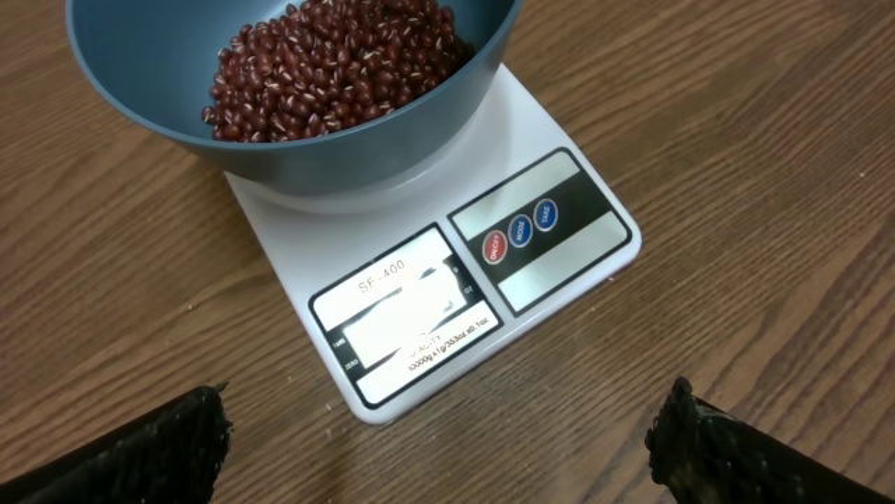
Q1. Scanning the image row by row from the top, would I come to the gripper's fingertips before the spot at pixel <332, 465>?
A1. Yes.

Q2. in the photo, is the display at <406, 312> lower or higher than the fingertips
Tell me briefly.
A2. In the photo, the display at <406, 312> appears higher than the fingertips.

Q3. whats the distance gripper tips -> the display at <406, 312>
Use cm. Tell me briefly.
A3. Around 10.5 cm, I'd say.

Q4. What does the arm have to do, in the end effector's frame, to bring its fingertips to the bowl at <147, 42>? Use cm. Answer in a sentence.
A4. It's 12.5 cm to the left, 6.9 cm up and 13.6 cm forward.

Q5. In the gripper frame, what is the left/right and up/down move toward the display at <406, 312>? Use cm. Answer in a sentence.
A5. Move the gripper 1.8 cm to the left and 3.8 cm down.

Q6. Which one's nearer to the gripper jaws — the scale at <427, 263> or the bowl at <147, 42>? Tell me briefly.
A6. the scale

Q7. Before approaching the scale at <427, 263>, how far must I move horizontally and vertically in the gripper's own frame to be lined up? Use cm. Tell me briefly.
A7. You'd move 0.9 cm to the left and 2.2 cm down.

